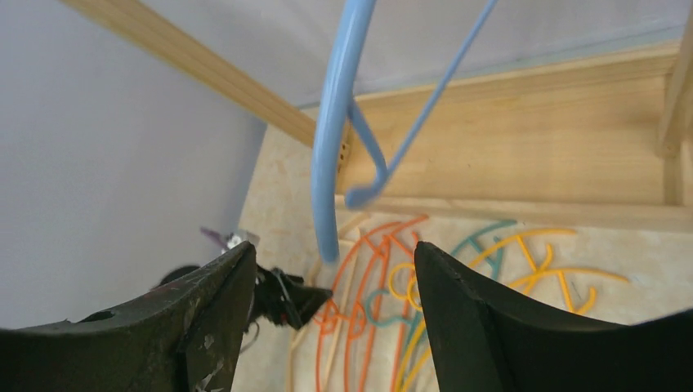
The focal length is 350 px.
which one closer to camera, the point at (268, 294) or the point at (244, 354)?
the point at (268, 294)
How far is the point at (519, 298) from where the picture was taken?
0.087 m
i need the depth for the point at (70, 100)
0.657 m
